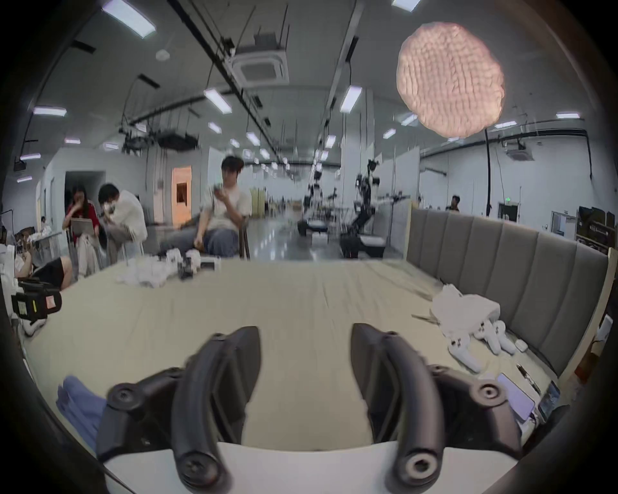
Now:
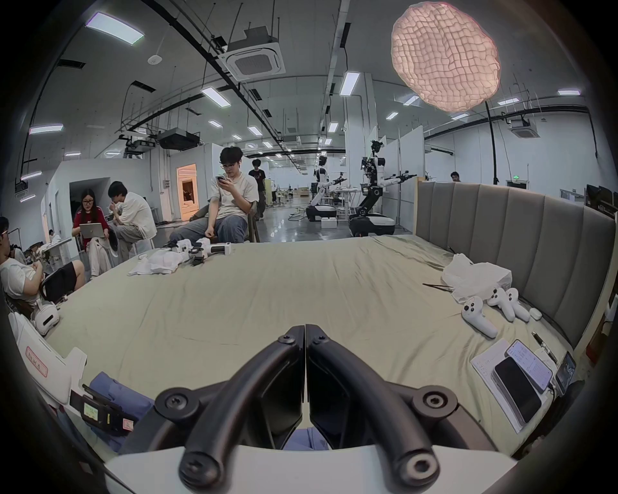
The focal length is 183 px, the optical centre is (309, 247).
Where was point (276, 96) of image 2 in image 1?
[278, 106]
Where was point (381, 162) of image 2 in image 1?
[376, 181]
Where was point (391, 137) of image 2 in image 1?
[387, 155]
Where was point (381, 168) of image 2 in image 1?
[375, 187]
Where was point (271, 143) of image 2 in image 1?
[268, 152]
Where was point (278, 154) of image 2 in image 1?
[274, 164]
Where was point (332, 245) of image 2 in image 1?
[322, 269]
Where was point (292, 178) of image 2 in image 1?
[286, 189]
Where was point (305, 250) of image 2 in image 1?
[295, 272]
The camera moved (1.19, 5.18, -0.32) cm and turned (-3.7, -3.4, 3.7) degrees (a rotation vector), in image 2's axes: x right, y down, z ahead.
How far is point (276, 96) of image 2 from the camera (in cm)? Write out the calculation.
Same point in image 1: (278, 106)
Lens distortion: too large to triangulate
Depth ≈ 539.3 cm
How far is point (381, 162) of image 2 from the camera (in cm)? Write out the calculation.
Same point in image 1: (376, 181)
Lens distortion: too large to triangulate
Depth ≈ 225.5 cm
